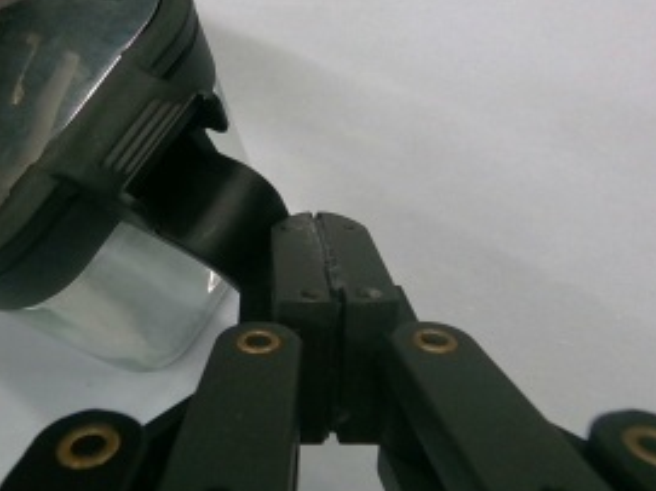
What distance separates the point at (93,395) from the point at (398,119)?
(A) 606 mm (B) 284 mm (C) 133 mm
(C)
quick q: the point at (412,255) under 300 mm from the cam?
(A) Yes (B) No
(A)
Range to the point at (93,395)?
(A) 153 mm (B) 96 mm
(A)
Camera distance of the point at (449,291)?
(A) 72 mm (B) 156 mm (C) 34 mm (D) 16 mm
(B)
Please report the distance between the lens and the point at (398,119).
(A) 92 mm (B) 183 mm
(B)
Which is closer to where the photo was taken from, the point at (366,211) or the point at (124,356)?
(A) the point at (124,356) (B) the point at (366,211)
(A)
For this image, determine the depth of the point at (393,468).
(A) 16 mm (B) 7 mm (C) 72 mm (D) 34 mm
(C)
